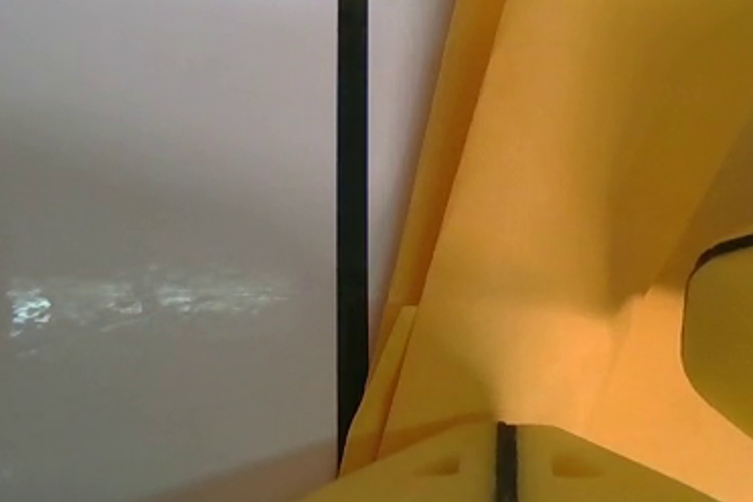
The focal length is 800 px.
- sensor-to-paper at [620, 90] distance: 4.5 inches
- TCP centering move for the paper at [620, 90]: Right 0.6 inches, then up 1.3 inches
